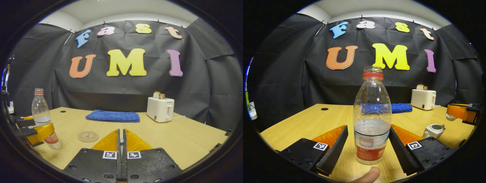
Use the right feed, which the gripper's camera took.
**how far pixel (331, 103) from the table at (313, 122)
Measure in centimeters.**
37.8

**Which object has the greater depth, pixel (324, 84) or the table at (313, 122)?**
pixel (324, 84)

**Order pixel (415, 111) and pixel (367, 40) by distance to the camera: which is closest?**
pixel (415, 111)

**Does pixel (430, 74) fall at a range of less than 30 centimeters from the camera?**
no

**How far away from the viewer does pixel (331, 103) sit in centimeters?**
64.5

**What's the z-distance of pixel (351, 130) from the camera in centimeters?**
25.2

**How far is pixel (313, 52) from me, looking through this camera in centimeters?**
59.0

